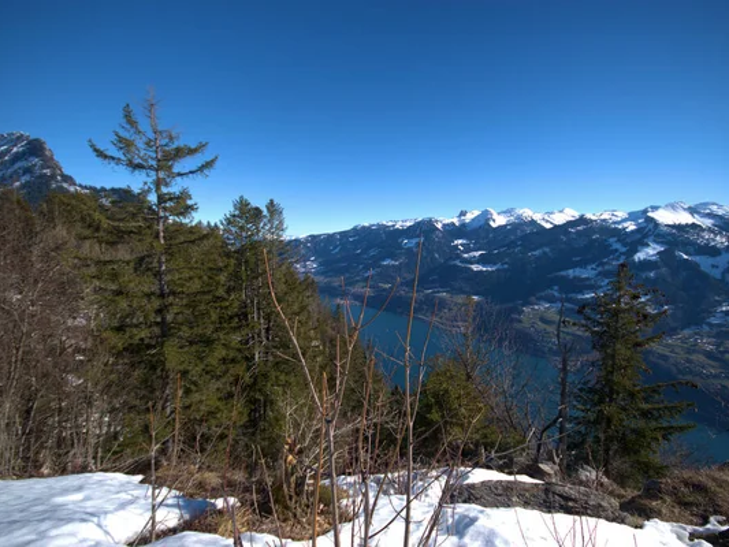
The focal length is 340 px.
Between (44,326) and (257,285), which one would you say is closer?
(44,326)

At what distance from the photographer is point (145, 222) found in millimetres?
10387

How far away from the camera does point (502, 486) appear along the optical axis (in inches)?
211

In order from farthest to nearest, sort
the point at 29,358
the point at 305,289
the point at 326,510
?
1. the point at 305,289
2. the point at 29,358
3. the point at 326,510

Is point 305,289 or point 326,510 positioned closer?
point 326,510

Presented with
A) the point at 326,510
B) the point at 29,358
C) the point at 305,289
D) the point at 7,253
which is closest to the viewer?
the point at 326,510

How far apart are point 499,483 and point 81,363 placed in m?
11.5

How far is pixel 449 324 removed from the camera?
13.0 metres

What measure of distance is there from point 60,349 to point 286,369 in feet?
23.3

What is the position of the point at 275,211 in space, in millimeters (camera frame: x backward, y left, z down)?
(-14852, 3800, -2668)

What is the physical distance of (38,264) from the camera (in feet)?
30.7

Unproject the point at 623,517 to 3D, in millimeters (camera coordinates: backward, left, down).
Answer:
(-4641, -3670, 3466)

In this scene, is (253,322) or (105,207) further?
(253,322)

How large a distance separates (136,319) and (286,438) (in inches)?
389

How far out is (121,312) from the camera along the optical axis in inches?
418

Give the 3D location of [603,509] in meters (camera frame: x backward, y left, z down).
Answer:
(-4.77, -3.48, 3.43)

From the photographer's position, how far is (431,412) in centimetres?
1282

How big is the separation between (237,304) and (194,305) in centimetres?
155

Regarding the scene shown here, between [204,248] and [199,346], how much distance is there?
11.0 ft

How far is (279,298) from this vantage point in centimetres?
1428

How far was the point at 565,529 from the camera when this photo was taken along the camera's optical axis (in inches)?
163

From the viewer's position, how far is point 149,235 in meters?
10.4

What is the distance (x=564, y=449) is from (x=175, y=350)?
454 inches
